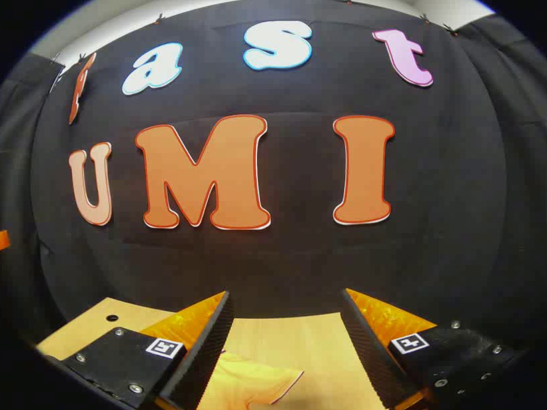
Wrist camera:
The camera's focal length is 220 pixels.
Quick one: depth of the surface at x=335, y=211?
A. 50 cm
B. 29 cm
A
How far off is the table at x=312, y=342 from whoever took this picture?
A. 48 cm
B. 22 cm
A
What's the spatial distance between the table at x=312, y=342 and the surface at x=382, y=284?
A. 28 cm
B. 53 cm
A
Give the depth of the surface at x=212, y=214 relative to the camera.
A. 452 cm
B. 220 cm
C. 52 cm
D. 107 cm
C
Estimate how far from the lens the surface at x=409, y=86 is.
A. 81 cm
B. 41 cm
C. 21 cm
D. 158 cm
B
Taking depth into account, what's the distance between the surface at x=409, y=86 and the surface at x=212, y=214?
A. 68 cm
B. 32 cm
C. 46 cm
A
